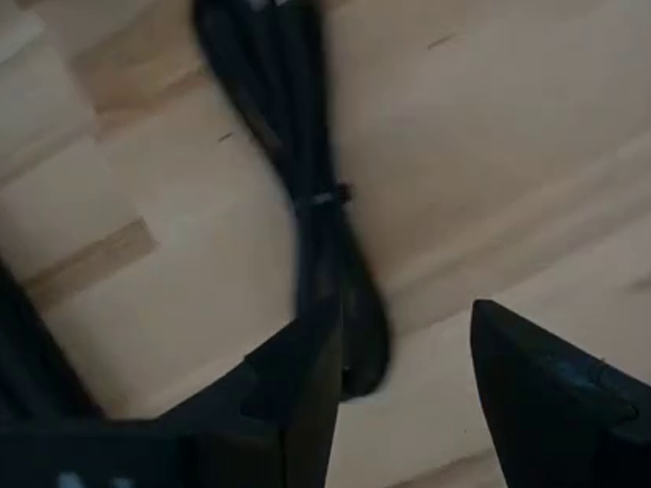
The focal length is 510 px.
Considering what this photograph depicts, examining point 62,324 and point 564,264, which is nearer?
point 564,264

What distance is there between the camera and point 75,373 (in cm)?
20.8

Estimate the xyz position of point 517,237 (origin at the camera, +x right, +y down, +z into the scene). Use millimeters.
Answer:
(68, -2, 177)

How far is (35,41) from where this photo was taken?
0.609ft

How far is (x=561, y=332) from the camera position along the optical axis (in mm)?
181

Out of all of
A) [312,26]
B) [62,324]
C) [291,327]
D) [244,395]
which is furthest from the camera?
[62,324]

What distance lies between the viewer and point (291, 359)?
77 millimetres

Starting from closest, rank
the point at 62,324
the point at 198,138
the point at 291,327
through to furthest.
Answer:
the point at 291,327 → the point at 198,138 → the point at 62,324

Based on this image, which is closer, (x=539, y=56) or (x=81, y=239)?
(x=539, y=56)

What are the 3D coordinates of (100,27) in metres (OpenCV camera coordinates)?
(-0.077, -0.075, 0.182)

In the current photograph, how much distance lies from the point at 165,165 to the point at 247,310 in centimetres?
6.0

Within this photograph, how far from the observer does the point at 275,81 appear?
0.162m

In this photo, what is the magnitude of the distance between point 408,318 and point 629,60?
0.117 metres

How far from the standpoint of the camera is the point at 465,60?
0.168m

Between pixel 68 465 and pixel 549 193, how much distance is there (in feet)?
0.558

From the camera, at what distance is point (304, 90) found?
0.162 m

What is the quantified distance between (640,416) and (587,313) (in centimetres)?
13.4

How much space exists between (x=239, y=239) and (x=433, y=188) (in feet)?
0.238

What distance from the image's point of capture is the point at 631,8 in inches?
6.24

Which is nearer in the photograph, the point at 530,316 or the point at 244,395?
the point at 244,395

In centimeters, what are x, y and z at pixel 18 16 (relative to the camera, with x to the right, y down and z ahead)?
(-10.6, -7.9, 18.5)

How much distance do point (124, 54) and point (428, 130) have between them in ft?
0.358

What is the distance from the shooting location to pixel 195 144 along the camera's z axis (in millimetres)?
185
